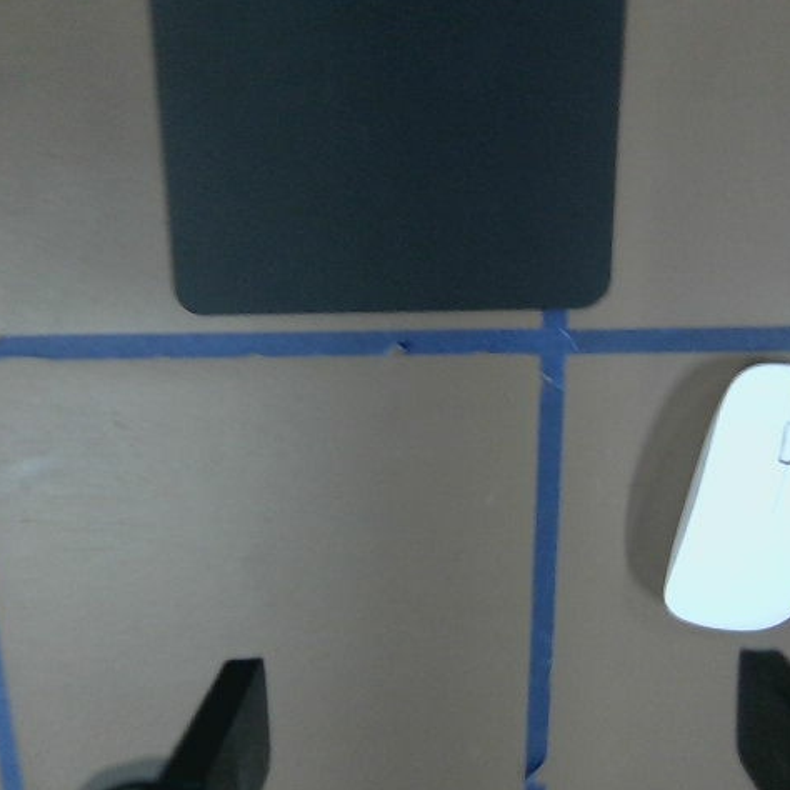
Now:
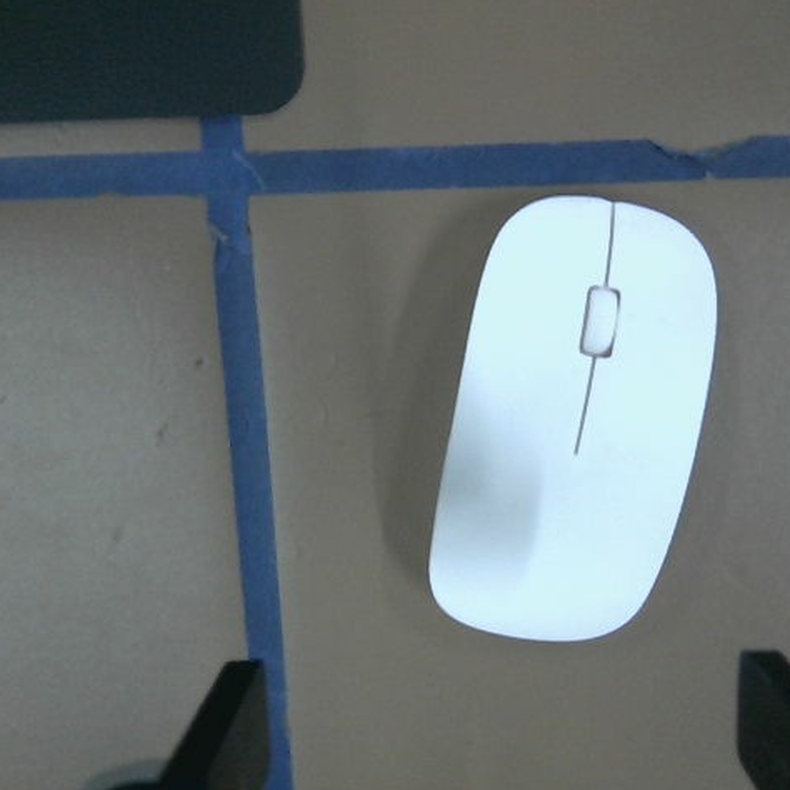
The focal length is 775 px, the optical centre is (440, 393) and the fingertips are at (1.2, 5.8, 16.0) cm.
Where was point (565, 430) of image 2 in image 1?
[765, 506]
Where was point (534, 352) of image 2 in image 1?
[750, 460]
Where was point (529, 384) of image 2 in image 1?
[745, 479]
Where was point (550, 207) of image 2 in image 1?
[762, 371]
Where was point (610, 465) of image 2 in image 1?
[788, 526]
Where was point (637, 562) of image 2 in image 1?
out of view
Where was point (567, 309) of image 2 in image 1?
[771, 435]
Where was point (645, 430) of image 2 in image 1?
out of view
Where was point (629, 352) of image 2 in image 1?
out of view
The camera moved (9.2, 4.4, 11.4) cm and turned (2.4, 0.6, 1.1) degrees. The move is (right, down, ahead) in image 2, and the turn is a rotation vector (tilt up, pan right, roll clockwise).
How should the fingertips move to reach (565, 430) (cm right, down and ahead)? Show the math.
Same point in image 1: (765, 506)
Lens distortion: small
Without the rotation = (765, 506) rotated by (-2.4, -0.6, -1.1) degrees = (760, 533)
Shift in x = 760 - 565 = 195 px
Pixels from centre = 760 - 440 = 320 px
Depth = (focal length · move right - pixels from centre · move ahead) / shift = (775 · 9.2 - 320 · 11.4) / 195 = (7130 - 3648) / 195 = 3482 / 195 = 17.9 cm
Right of the camera = (x - centre x) · depth / focal length = (565 - 440) · 17.9 / 775 = 2.9 cm
Down from the camera = (y - centre y) · depth / focal length = (430 - 393) · 17.9 / 775 = 0.9 cm
Offset = (right, down, depth) - fingertips = (2.9, 0.9, 17.9) - (1.2, 5.8, 16.0) = (1.7, -4.9, 1.9) cm
Between the fingers? no
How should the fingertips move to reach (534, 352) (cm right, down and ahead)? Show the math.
Same point in image 1: (750, 460)
Lens distortion: small
Without the rotation = (750, 460) rotated by (-2.4, -0.6, -1.1) degrees = (743, 487)
Shift in x = 743 - 534 = 209 px
Pixels from centre = 743 - 440 = 303 px
Depth = (focal length · move right - pixels from centre · move ahead) / shift = (775 · 9.2 - 303 · 11.4) / 209 = (7130 - 3454.2) / 209 = 3675.8 / 209 = 17.6 cm
Right of the camera = (x - centre x) · depth / focal length = (534 - 440) · 17.6 / 775 = 2.1 cm
Down from the camera = (y - centre y) · depth / focal length = (352 - 393) · 17.6 / 775 = -0.9 cm
Offset = (right, down, depth) - fingertips = (2.1, -0.9, 17.6) - (1.2, 5.8, 16.0) = (0.9, -6.7, 1.6) cm
Between the fingers? no
